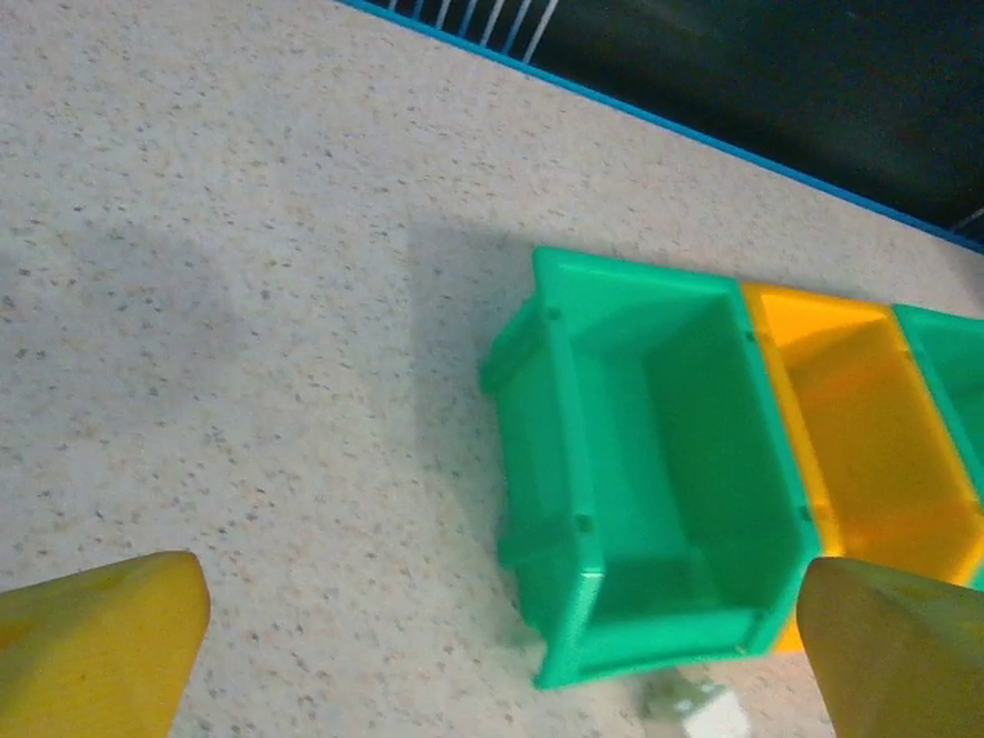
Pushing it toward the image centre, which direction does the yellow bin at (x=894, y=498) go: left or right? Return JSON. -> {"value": "left"}
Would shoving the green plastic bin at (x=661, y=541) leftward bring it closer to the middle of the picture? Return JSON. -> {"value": "yes"}
